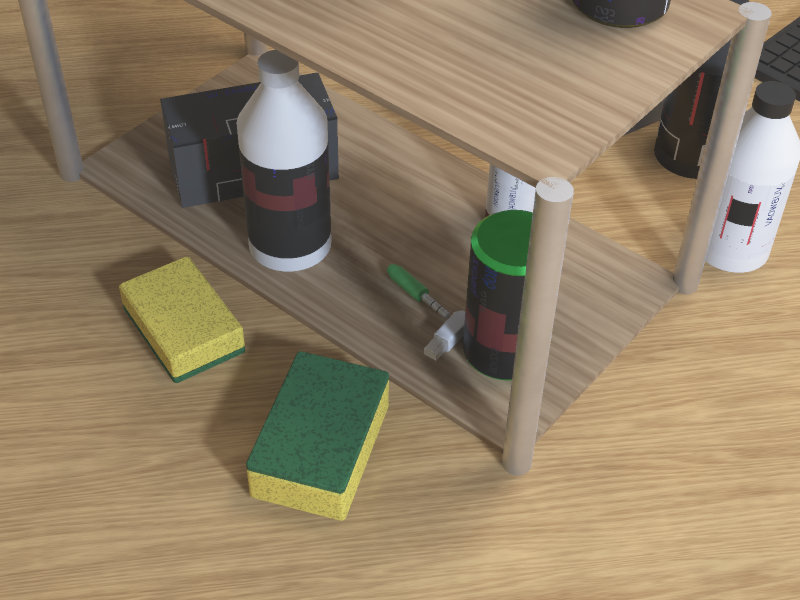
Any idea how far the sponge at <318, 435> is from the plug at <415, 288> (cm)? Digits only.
18
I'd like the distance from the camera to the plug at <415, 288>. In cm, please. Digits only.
101
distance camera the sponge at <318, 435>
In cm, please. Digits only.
89
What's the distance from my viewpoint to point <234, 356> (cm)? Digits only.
98
